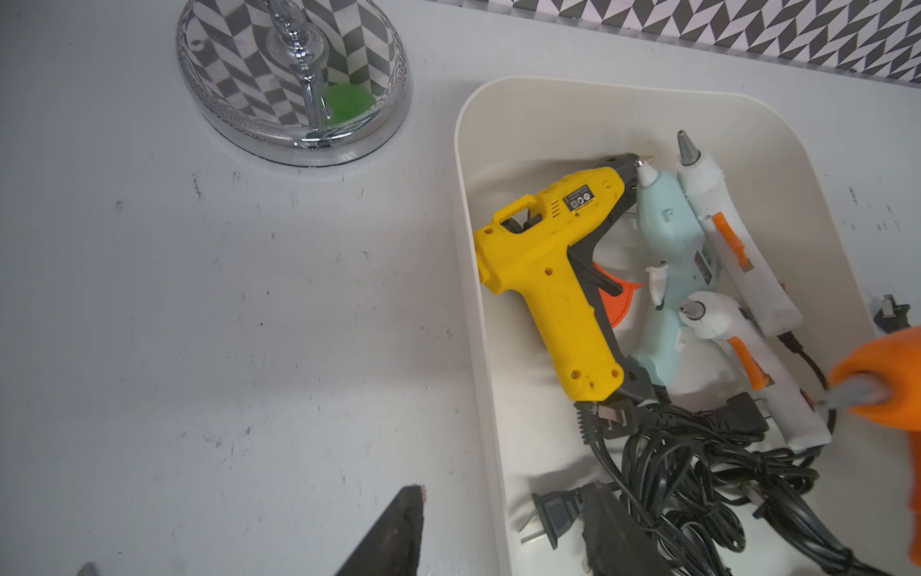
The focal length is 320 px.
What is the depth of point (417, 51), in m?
0.284
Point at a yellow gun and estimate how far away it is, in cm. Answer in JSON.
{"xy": [548, 258], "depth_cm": 19.6}
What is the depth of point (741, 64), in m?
0.404
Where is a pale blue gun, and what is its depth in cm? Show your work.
Position in the image: (667, 234)
Endpoints: (673, 383), (677, 179)
Size in pixels = √((677 - 673)² + (383 - 179)²) = 204 px
True size ≈ 13.3 cm
Depth = focal length · true size / size in pixels = 320 · 13.3 / 204 = 20.9 cm
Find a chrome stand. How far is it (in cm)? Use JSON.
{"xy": [293, 89], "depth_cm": 22.6}
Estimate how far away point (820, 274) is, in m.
0.231
